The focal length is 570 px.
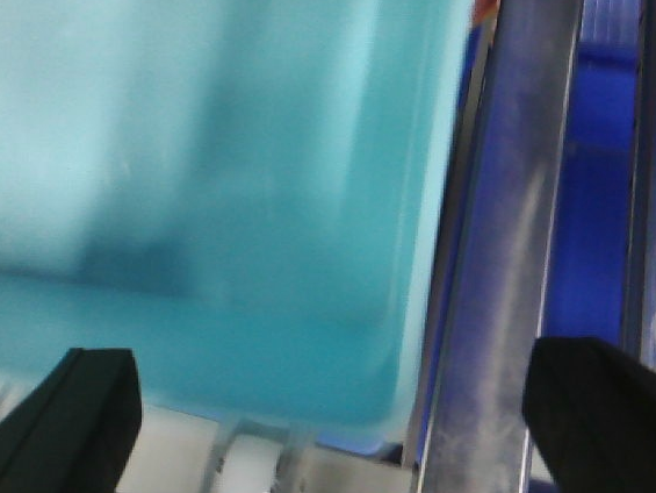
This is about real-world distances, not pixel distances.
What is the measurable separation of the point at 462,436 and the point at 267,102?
163 mm

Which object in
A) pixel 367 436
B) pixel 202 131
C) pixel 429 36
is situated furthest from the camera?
pixel 202 131

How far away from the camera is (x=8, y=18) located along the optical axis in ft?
0.891

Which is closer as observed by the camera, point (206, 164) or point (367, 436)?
point (367, 436)

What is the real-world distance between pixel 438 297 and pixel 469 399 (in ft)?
0.141

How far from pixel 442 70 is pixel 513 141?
0.089m

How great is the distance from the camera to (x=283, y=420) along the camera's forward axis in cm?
18.0

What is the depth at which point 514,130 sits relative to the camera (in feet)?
0.858

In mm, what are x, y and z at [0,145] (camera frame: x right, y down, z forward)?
(-150, -46, 266)

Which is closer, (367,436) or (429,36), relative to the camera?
(367,436)

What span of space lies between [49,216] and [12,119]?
5.1 centimetres

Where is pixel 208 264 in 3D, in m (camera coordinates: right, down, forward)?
(-0.052, 0.008, 0.251)

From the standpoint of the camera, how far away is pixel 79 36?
26.8 cm

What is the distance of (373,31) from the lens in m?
0.259

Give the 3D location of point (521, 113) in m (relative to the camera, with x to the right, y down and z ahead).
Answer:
(0.089, -0.061, 0.263)

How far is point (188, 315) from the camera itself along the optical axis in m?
0.242

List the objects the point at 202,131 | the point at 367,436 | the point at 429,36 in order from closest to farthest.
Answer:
1. the point at 367,436
2. the point at 429,36
3. the point at 202,131

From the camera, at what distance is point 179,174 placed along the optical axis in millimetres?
258

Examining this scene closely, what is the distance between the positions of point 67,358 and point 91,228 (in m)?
0.167

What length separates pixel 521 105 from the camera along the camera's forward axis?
264mm

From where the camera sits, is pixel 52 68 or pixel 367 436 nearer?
pixel 367 436

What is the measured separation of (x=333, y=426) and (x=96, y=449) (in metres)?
0.095

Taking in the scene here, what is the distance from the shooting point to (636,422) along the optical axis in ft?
0.288
